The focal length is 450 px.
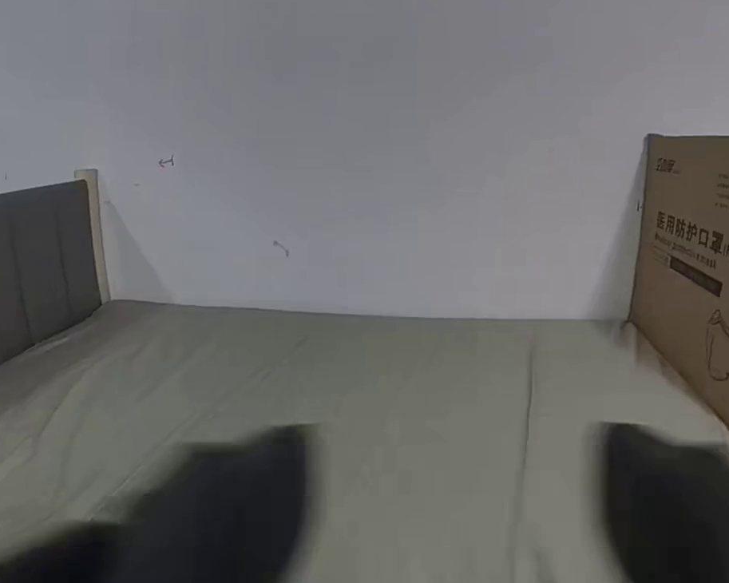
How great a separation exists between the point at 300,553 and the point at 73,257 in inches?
40.92

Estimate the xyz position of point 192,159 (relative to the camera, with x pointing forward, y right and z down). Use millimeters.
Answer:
(1130, -466, -335)

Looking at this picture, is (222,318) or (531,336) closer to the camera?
(531,336)

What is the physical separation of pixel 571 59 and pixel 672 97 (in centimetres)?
28.8

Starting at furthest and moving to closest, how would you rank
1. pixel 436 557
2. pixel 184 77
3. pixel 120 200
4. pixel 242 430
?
pixel 120 200 > pixel 184 77 > pixel 242 430 > pixel 436 557

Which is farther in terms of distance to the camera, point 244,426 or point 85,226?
point 85,226

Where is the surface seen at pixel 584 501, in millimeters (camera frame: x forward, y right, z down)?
(497, 267, 277)

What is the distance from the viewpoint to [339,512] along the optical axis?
1.718ft

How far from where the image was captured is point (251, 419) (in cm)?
71.8

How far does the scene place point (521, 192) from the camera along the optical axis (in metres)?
1.025

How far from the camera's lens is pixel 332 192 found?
1.098m

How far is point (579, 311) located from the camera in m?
1.095

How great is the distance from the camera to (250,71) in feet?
3.395

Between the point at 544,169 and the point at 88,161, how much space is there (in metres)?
1.285

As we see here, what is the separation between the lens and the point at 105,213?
4.008 ft

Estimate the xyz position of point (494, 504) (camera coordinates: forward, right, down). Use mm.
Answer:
(518, 152, 271)

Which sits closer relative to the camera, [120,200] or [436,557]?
[436,557]

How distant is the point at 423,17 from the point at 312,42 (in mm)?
276

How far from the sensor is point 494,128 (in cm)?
98.8

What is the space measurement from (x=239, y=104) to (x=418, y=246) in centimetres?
58.2

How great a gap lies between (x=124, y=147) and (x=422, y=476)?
3.754 ft

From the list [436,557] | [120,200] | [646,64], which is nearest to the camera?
[436,557]

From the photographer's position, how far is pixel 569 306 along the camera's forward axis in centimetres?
109.4
